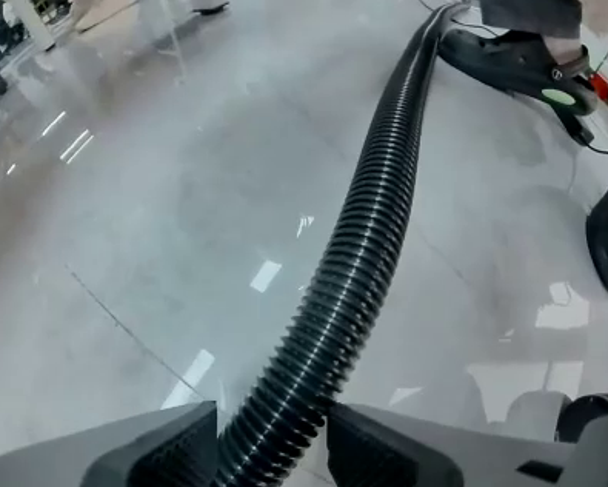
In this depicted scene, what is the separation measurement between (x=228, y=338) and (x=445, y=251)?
5.74 inches

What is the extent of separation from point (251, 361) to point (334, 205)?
107 mm

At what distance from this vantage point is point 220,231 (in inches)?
5.50

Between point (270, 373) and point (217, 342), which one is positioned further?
point (217, 342)

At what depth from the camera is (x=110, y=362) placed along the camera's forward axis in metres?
0.097

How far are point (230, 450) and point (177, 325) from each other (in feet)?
0.244

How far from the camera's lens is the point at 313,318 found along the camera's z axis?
87 millimetres

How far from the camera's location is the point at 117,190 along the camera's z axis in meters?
0.152

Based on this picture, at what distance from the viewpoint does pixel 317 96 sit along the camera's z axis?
0.210 metres

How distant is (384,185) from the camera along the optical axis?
112mm

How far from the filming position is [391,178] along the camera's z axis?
0.374 ft

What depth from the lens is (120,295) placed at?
117 millimetres

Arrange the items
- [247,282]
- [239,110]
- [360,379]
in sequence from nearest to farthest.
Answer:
[360,379]
[247,282]
[239,110]

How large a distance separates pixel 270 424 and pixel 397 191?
115 millimetres

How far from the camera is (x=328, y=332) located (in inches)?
3.26

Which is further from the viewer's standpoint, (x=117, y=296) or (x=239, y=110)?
(x=239, y=110)

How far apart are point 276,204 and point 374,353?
4.20 inches

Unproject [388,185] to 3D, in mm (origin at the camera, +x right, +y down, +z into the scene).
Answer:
(40, -28, 112)

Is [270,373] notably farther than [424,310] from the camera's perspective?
No

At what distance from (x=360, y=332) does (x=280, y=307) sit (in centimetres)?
4.9

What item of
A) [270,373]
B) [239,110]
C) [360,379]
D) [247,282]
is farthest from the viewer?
[239,110]

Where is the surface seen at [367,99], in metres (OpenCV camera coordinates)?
(0.062, -0.139, 0.215)

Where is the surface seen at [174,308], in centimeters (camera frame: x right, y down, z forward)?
(-7.4, 3.6, 11.6)
